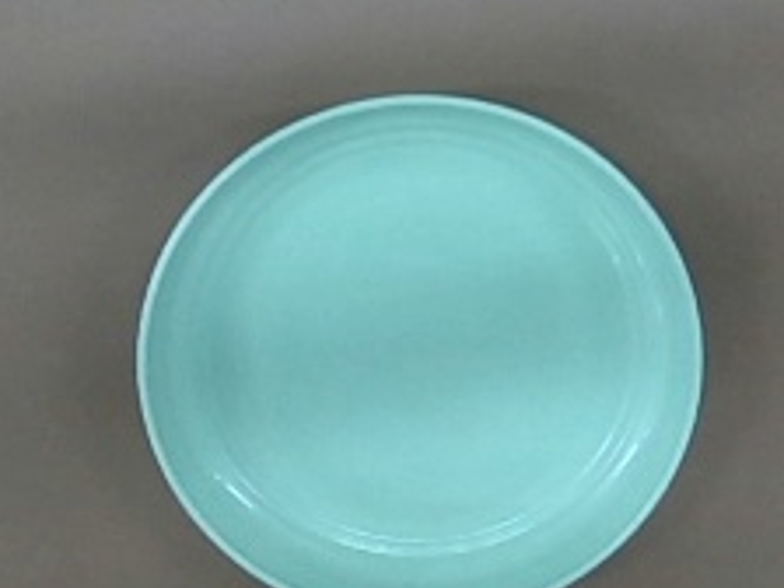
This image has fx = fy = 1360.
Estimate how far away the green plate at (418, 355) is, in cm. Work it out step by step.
Actual size ≈ 19.3 cm
Opposite edges: (227, 552), (611, 169)
Apparent size = √((611 - 227)² + (552 - 169)²) = 542 px
Distance from the camera = focal length · actual size / apparent size = 1360 · 19.3 / 542 = 48.4 cm
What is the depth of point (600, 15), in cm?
47.3
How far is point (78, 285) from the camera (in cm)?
48.8
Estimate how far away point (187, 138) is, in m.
0.48
